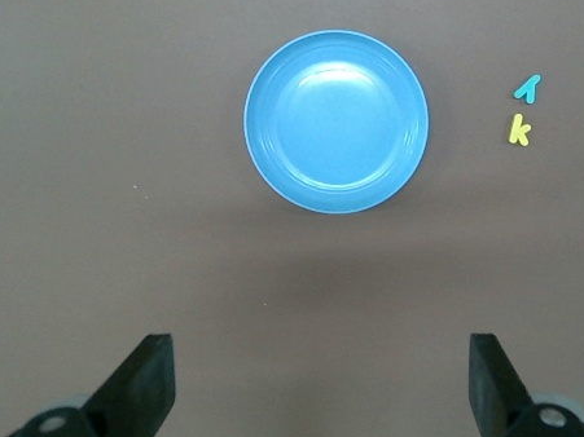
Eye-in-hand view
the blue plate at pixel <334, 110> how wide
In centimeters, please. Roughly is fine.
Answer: 20
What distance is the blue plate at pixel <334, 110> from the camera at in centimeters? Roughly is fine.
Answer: 55
